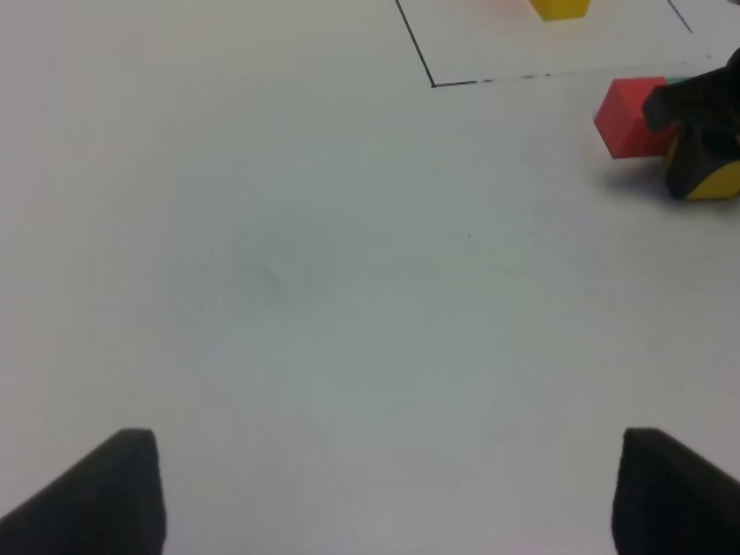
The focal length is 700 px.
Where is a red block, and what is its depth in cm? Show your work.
Pixel: (620, 121)
Edge pixels: (631, 79), (636, 156)
Apparent size = √((636 - 631)² + (156 - 79)²) = 77 px
Actual size ≈ 5.1 cm
Depth = focal length × actual size / apparent size = 700 × 5.1 / 77 = 46.4 cm
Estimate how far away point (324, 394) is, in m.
0.365
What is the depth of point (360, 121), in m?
0.483
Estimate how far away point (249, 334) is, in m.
0.383
